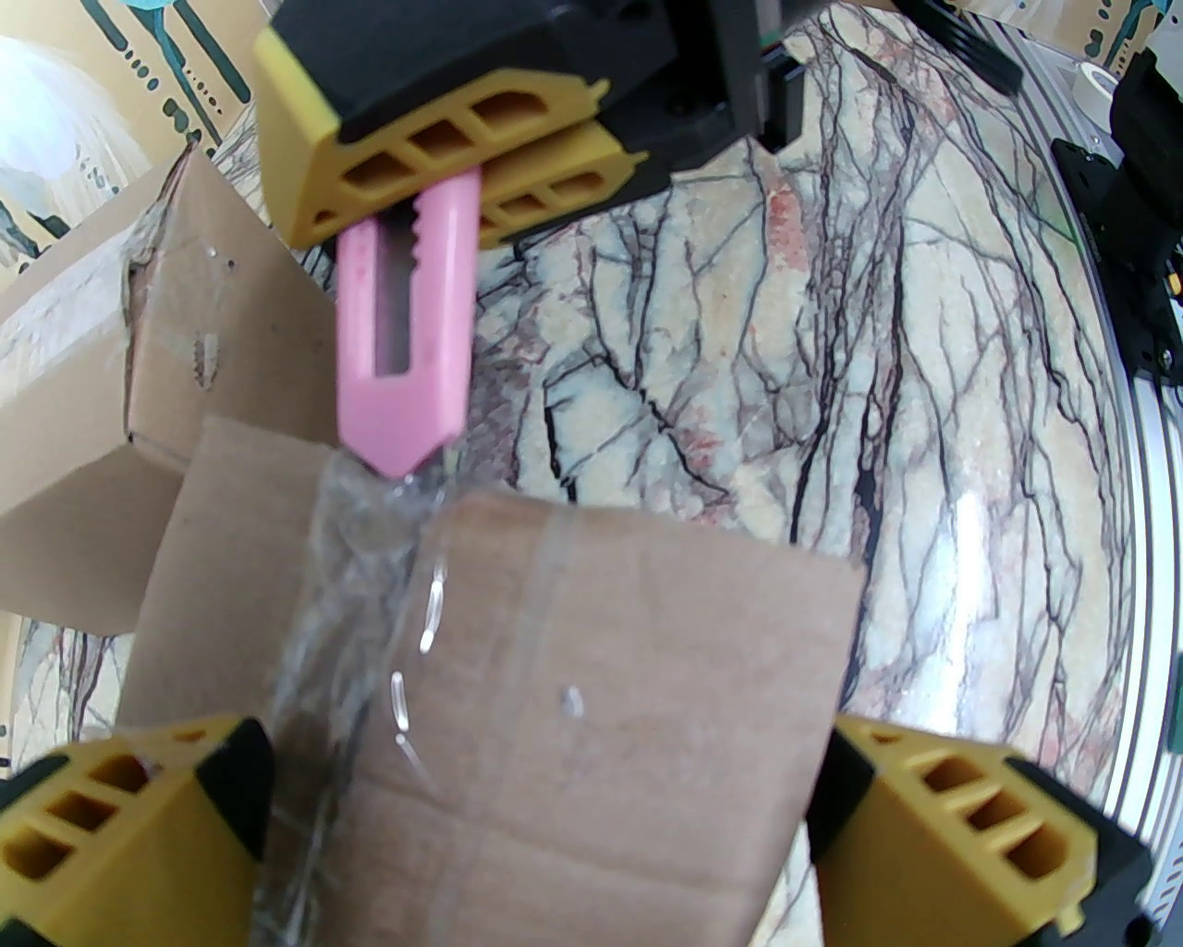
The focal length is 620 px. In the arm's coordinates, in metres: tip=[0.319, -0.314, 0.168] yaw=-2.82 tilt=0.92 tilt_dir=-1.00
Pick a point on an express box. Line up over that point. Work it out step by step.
Express box: pixel (601, 704)
Going straight down, the gripper lands at: (504, 738)
Gap right in the image ~ 0.018 m
Gap up in the image ~ 0.006 m
Image right, in the arm's axes = (cos(yaw), sin(yaw)) = (cos(-2.82), sin(-2.82)) = (-0.949, -0.316)
Image up, in the arm's axes = (-sin(yaw), cos(yaw)) = (0.316, -0.949)
Move = gap right * image right + gap up * image up = 0.018 * (-0.949, -0.316) + 0.006 * (0.316, -0.949) = (-0.015, -0.011) m
Goal = tip + move = (0.319, -0.314) + (-0.015, -0.011) = (0.304, -0.325) m
Distance to move = sqrt((-0.015)**2 + (-0.011)**2) = 0.019 m
Lined up before the move (within 0.02 m)? 0.019 < 0.02, so yes
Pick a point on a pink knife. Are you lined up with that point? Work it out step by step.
Pink knife: pixel (408, 368)
Going straight down, the gripper lands at: (504, 738)
Gap right in the image ~ -0.011 m
Gap up in the image ~ 0.059 m
Image right, in the arm's axes = (cos(yaw), sin(yaw)) = (cos(-2.82), sin(-2.82)) = (-0.949, -0.316)
Image up, in the arm's axes = (-sin(yaw), cos(yaw)) = (0.316, -0.949)
Move = gap right * image right + gap up * image up = -0.011 * (-0.949, -0.316) + 0.059 * (0.316, -0.949) = (0.029, -0.053) m
Goal = tip + move = (0.319, -0.314) + (0.029, -0.053) = (0.348, -0.367) m
Distance to move = sqrt(0.029**2 + (-0.053)**2) = 0.060 m
Lined up (within 0.02 m)? 0.060 >= 0.02, so no
